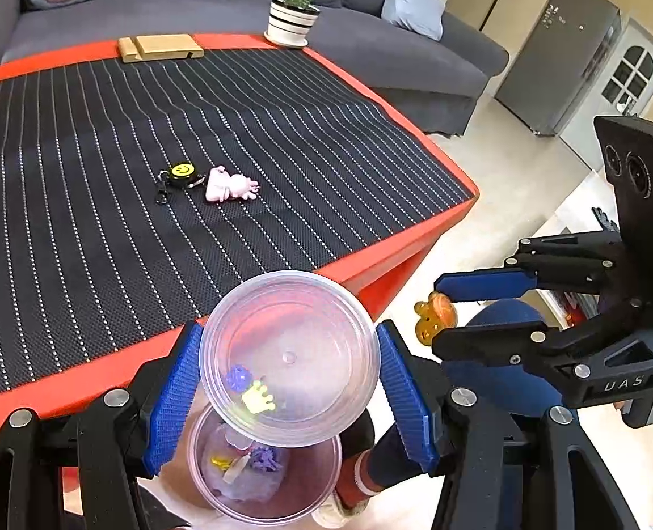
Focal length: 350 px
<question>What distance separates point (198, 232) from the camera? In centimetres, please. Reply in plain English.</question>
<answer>Close to 25.5 cm.</answer>
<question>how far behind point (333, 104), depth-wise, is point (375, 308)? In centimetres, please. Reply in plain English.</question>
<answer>My estimate is 22.4 cm.</answer>
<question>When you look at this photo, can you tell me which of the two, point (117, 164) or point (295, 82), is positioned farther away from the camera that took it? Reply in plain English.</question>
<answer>Point (295, 82) is the more distant one.</answer>
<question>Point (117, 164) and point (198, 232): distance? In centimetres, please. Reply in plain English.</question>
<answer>Best guess: 11.0 cm.</answer>
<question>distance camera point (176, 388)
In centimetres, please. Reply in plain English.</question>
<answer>Close to 8.4 cm.</answer>
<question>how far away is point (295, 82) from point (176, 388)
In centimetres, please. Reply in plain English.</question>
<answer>Approximately 50.5 cm.</answer>
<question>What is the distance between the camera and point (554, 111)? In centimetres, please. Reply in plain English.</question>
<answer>Roughly 268.4 cm.</answer>
